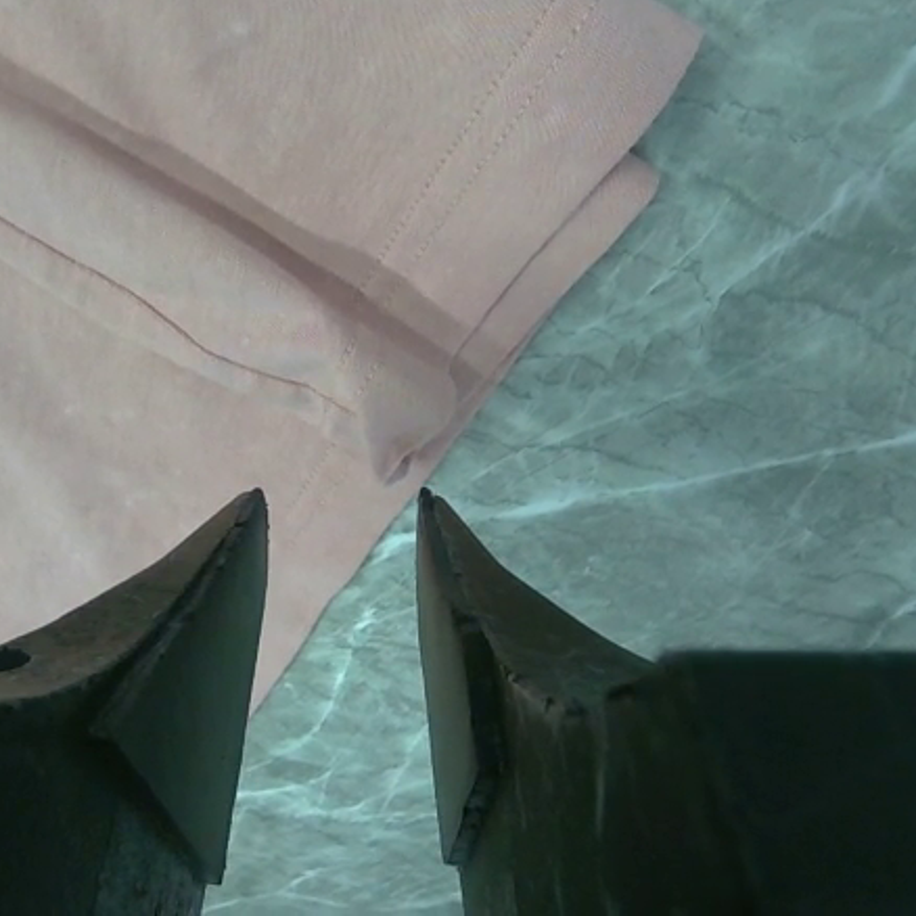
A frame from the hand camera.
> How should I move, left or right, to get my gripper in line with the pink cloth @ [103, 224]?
left
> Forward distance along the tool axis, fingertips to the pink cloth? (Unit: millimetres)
64 millimeters
